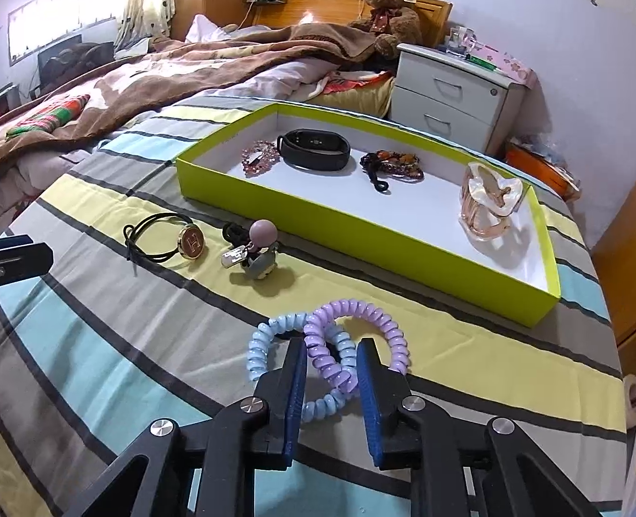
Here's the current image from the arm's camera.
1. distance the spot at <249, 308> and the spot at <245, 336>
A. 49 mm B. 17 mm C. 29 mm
B
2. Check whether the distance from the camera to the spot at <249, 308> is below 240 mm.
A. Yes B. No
A
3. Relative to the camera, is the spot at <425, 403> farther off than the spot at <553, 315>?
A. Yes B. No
B
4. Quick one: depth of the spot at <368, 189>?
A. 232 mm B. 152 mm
A
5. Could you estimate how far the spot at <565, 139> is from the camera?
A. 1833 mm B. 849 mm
B
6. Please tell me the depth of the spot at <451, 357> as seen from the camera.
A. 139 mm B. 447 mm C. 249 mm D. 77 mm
A
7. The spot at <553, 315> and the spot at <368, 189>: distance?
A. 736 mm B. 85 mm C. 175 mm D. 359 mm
C
